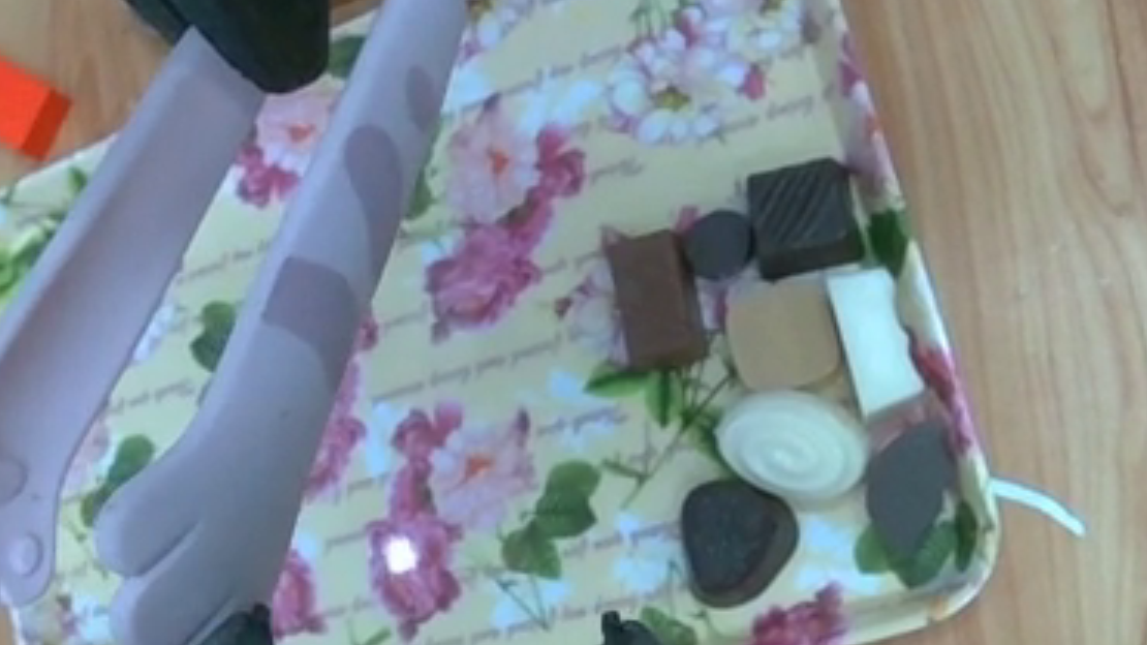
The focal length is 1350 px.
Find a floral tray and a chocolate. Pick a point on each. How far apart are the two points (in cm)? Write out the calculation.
Floral tray: at (655, 82), depth ≈ 37.7 cm
Chocolate: at (801, 193), depth ≈ 34.2 cm
Gap across the image ≈ 5.0 cm
Depth gap = 37.7 - 34.2 = 3.5 cm
Distance = √(gap across the image² + depth gap²) = √(5.0² + 3.5²) = 6.1 cm
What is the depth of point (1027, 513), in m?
0.331
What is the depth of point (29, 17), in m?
0.478
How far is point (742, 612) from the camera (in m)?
0.354
